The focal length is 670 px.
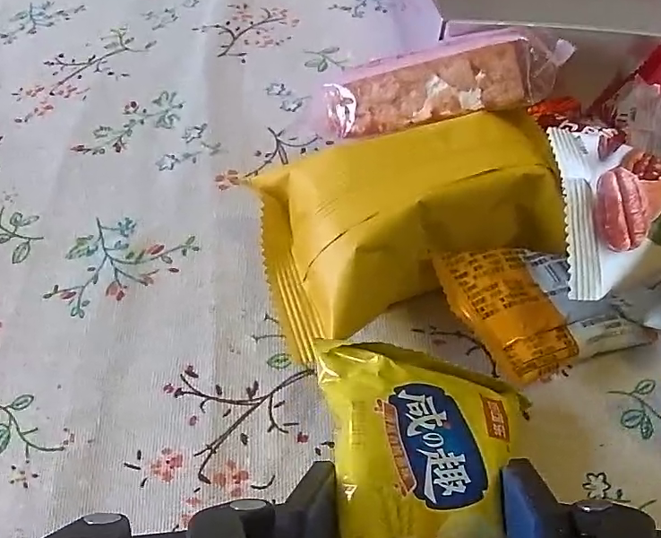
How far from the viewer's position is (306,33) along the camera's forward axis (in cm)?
32.5

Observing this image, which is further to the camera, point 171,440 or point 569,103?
point 569,103

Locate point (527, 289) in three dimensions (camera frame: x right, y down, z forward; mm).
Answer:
(59, 6, 194)

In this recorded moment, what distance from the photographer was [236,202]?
0.813 ft

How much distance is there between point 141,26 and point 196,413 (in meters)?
0.233

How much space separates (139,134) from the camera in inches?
10.87

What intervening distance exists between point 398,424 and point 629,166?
0.101m

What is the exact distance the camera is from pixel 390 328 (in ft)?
0.688

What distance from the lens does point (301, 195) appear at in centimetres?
20.1

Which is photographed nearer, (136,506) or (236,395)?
(136,506)

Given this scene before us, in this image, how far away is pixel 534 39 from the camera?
0.690 feet

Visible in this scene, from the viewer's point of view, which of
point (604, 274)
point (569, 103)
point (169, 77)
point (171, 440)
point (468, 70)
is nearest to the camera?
point (604, 274)

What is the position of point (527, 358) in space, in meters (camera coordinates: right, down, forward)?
(0.055, 0.025, 0.179)

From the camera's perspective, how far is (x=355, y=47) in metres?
0.317

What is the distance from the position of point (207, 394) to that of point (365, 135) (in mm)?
107

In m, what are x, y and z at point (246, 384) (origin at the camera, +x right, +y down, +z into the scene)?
(-0.026, 0.034, 0.198)

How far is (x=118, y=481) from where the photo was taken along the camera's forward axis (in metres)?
0.178

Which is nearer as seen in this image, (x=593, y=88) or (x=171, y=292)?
(x=171, y=292)

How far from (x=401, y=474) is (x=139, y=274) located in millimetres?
129

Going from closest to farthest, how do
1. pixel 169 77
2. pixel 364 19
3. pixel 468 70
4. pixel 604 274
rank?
pixel 604 274 → pixel 468 70 → pixel 169 77 → pixel 364 19

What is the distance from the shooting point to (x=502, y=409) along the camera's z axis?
0.503 feet

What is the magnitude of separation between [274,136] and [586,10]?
206 millimetres
